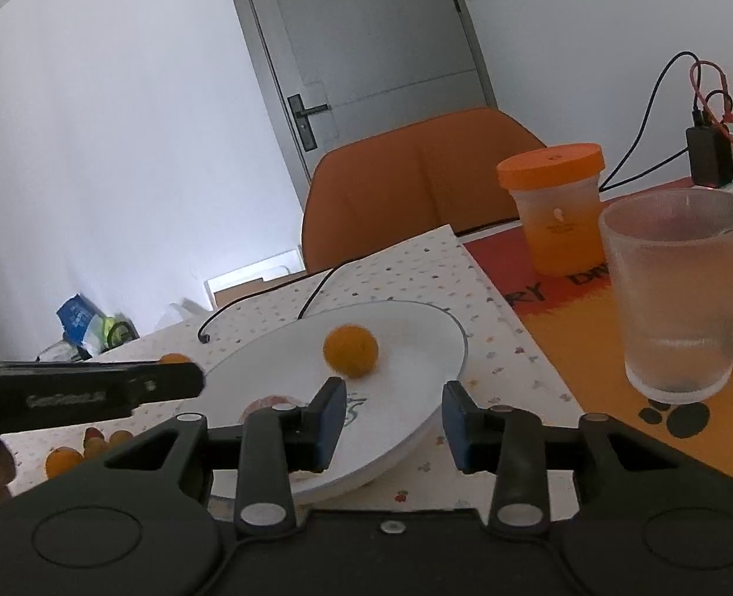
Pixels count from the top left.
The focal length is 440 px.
Tell me how far into the scene the plate near (439, 330) sits, measured from the camera. Measure in centimetres. Answer: 28.9
Work out whether pixel (610, 456) or the orange lid near (552, 167) is the more distant one. Answer: orange lid near (552, 167)
Estimate how far from the lens pixel (496, 260) is. Measure in centimetres. Answer: 46.0
I need to know which of pixel (452, 400) and pixel (660, 341) is farther from the camera. Answer: pixel (660, 341)
